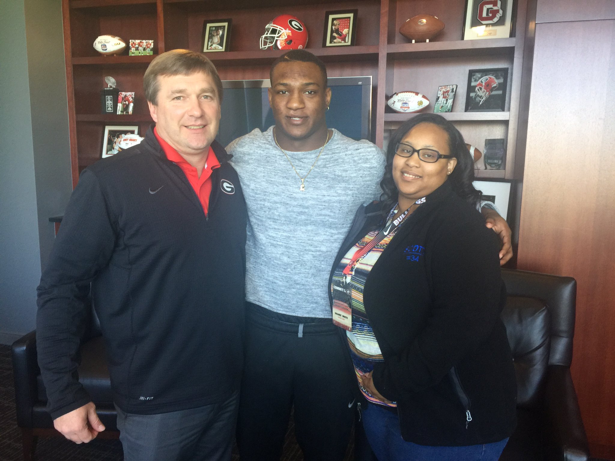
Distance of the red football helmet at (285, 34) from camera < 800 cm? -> yes
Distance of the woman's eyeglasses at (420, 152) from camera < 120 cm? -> no
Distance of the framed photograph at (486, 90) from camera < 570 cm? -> yes
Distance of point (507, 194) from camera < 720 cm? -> yes
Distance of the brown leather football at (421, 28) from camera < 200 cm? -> no
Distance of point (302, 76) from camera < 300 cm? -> yes
